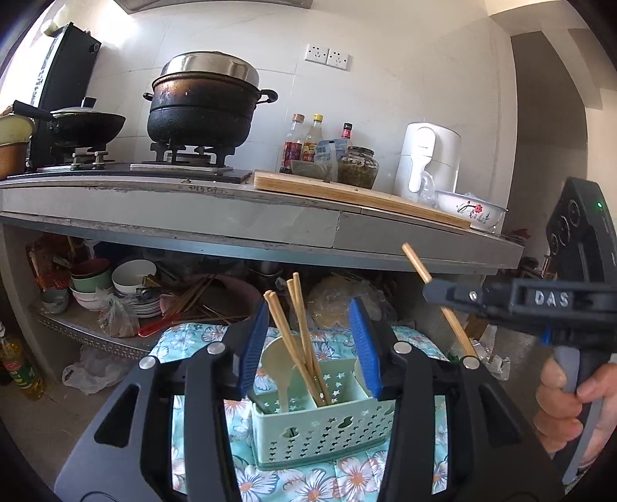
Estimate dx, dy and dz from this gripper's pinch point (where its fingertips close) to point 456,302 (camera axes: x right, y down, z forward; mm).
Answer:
(98, 3, 3)

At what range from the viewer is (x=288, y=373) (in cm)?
22.9

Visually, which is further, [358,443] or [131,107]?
[131,107]

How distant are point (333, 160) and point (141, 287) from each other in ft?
2.228

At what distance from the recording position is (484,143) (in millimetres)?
984

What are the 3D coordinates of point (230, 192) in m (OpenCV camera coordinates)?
(-0.107, -0.071, 0.299)

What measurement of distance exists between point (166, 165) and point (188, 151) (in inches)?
5.45

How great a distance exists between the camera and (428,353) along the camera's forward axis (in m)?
0.449

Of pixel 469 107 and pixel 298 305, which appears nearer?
pixel 298 305

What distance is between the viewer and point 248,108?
1.567ft

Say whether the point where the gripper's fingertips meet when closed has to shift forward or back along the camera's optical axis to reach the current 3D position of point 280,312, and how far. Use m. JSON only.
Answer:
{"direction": "forward", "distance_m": 0.083}

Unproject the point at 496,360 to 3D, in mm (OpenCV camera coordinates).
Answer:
(1142, 701, 986)

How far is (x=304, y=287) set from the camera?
2.318ft

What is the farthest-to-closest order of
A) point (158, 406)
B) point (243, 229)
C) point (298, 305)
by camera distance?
point (243, 229) > point (298, 305) > point (158, 406)

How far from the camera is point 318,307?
0.614 m

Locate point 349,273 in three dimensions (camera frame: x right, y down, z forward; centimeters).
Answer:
(11.1, 7.8, 66.6)

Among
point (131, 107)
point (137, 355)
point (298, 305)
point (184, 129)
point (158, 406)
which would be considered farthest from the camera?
point (131, 107)

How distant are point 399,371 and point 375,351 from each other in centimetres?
1.2

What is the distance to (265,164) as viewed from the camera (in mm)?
821

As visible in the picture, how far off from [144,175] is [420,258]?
19.38 inches

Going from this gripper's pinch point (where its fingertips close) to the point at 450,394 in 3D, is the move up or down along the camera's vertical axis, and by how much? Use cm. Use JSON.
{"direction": "down", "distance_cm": 1.8}

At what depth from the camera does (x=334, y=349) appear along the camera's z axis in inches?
17.15

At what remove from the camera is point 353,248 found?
0.361 meters

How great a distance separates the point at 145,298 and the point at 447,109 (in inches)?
56.30

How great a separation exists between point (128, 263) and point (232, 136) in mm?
501

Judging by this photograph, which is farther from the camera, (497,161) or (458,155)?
(497,161)

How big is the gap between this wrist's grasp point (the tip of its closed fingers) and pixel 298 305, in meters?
0.087
